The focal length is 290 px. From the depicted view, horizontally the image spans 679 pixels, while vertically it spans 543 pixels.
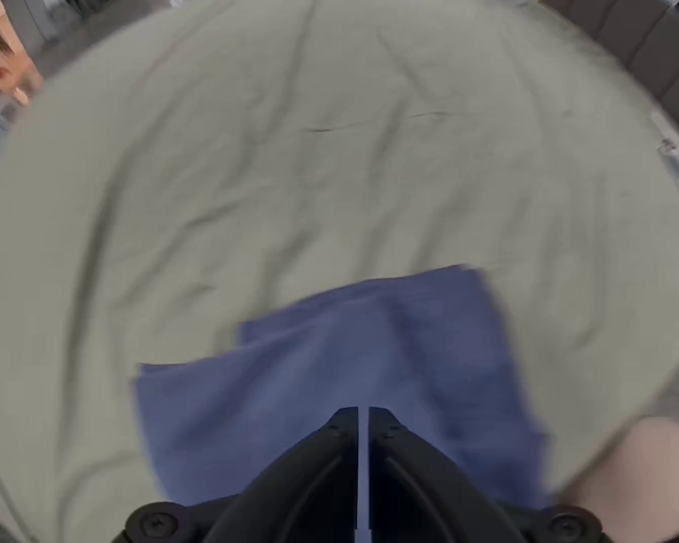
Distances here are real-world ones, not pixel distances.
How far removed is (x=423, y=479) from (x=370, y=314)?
0.13 meters

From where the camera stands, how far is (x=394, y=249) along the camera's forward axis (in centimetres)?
21.4

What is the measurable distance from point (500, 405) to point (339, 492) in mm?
153

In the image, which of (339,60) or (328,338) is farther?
(339,60)

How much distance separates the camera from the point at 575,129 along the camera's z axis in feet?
0.92

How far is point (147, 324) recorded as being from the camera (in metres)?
0.20

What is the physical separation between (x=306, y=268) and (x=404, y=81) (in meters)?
0.26

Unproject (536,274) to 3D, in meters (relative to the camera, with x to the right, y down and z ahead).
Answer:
(0.163, 0.001, 0.202)

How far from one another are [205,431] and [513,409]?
0.702 ft

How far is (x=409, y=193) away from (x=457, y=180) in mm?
50

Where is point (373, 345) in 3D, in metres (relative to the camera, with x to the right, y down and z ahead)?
(0.021, 0.048, 0.181)

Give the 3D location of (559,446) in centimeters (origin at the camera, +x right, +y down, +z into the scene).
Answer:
(16.8, 13.5, 14.9)

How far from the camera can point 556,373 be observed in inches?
6.76

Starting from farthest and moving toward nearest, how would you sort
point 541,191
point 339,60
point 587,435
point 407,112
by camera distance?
1. point 339,60
2. point 407,112
3. point 541,191
4. point 587,435

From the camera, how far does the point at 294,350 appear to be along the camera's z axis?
18.2cm

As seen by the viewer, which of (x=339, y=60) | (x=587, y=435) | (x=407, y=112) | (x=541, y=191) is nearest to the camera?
(x=587, y=435)

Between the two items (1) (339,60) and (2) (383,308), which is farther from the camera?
(1) (339,60)

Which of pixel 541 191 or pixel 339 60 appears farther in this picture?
pixel 339 60

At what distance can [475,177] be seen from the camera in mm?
239

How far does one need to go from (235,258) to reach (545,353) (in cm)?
25.3

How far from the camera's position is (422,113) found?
0.27m

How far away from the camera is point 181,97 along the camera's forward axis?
0.30 metres

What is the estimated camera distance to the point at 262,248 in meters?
0.22
